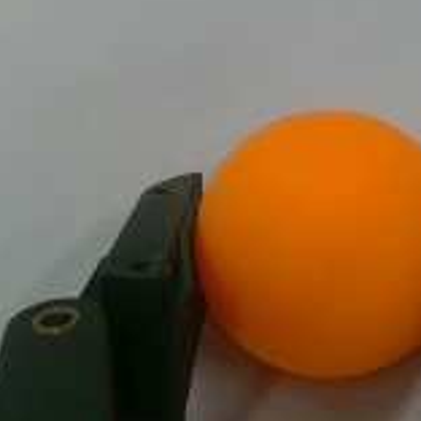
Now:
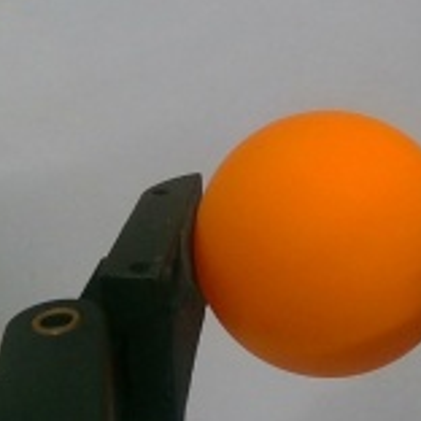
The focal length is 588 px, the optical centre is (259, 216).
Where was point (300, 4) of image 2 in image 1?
out of view
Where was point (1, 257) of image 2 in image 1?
out of view
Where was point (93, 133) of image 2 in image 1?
out of view
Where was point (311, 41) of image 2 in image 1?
out of view
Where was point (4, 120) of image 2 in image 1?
out of view
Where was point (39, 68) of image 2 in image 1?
out of view
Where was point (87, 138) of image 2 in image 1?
out of view
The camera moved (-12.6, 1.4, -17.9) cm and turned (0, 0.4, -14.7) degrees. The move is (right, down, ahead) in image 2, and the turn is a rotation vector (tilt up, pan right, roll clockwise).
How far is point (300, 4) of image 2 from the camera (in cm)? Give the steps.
In image 1: out of view, so can't triangulate
Estimated depth ≈ 34.0 cm
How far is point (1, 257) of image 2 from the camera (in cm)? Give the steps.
In image 1: out of view, so can't triangulate
Estimated depth ≈ 24.9 cm
